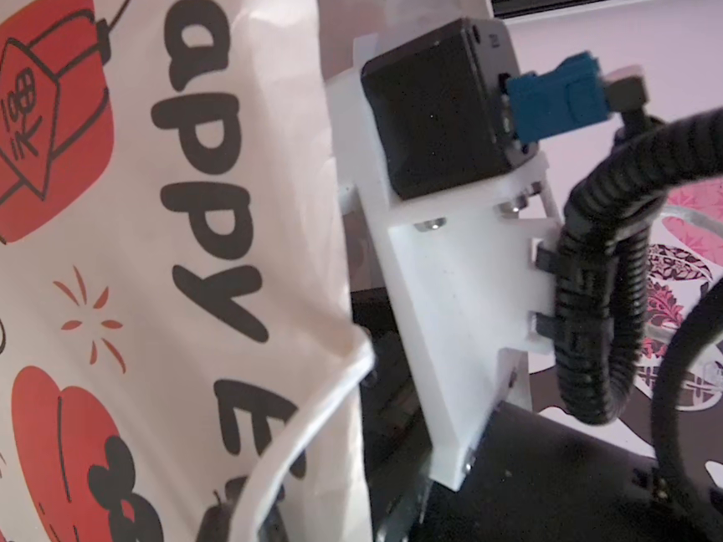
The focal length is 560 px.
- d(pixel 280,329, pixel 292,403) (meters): 0.010
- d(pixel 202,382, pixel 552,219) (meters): 0.092
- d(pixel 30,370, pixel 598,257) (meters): 0.132
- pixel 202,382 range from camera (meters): 0.094
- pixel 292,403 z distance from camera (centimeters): 8.5
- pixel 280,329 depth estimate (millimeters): 85
